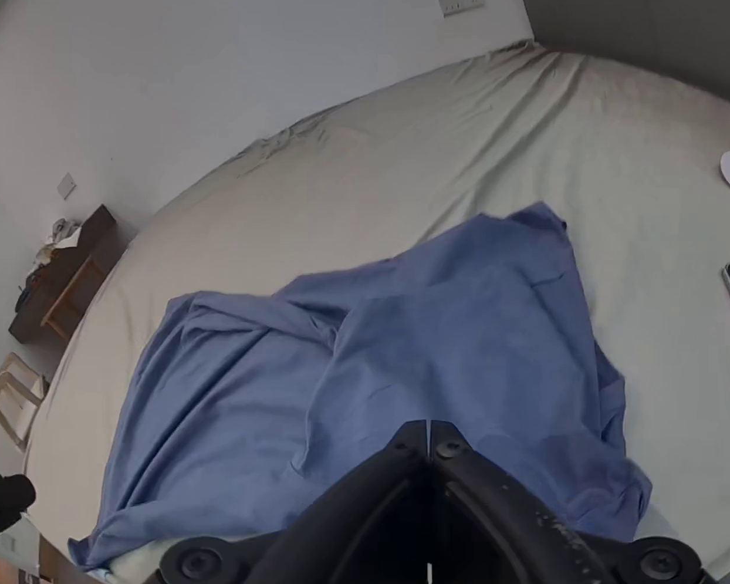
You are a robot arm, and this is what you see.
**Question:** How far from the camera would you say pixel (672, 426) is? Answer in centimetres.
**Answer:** 13.8 cm, roughly.

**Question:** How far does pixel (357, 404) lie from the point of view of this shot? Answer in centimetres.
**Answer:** Maybe 23.9 cm.

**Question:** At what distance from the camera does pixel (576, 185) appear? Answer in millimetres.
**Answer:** That's 327 mm.

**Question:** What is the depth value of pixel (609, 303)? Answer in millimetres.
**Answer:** The depth is 220 mm.

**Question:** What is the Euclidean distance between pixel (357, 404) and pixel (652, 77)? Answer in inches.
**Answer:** approx 34.1 in

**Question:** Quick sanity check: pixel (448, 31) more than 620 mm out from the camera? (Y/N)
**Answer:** Y.

